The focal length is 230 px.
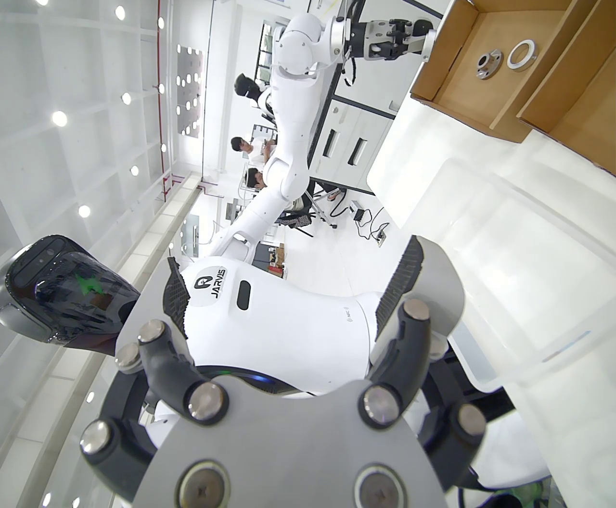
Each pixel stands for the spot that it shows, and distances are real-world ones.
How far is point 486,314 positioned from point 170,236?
582.3 cm

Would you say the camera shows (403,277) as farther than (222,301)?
No

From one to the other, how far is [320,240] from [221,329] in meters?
3.18

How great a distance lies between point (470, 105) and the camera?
0.45 metres

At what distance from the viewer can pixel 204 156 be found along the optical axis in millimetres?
5691

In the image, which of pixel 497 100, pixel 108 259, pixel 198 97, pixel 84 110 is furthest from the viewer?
pixel 198 97

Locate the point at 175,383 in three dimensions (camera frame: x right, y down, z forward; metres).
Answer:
(-0.033, 0.038, 0.062)

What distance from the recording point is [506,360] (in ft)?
1.01

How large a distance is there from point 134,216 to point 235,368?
5.44m

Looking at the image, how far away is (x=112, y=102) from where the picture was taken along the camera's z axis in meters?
3.57

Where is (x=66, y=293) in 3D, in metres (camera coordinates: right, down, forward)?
(-0.397, 0.087, 0.385)

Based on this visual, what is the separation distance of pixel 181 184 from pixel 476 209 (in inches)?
253.51

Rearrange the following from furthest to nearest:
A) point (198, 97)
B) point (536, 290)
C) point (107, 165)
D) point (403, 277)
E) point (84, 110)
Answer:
point (198, 97) → point (107, 165) → point (84, 110) → point (536, 290) → point (403, 277)

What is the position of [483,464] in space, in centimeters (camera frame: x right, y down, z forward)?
(57.4, 66.9, 60.8)

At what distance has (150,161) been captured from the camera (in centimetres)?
491.4

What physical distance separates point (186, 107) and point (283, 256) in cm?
400.7

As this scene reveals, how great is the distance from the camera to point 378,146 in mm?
1063

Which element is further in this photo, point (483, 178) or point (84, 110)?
point (84, 110)

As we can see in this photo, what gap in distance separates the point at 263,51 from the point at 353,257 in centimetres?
462.8

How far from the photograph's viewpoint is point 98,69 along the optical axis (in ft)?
10.29

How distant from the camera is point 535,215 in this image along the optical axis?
12.15 inches

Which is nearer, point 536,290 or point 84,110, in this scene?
point 536,290

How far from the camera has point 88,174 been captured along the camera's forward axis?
3500 millimetres
